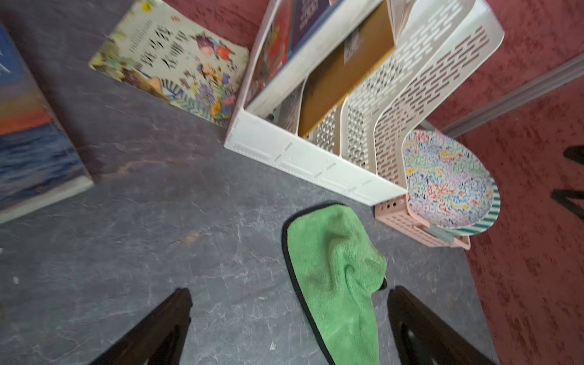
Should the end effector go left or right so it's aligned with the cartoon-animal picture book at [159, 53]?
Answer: left
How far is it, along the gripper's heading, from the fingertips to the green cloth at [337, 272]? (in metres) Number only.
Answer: 0.158
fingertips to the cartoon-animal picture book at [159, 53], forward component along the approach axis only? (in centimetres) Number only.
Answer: 30.8
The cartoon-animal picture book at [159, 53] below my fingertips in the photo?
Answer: no
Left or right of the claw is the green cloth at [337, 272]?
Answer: right
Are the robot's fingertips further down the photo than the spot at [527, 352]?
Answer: no
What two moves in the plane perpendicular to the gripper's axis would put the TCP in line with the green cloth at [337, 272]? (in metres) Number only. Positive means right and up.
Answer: (0.073, -0.171)
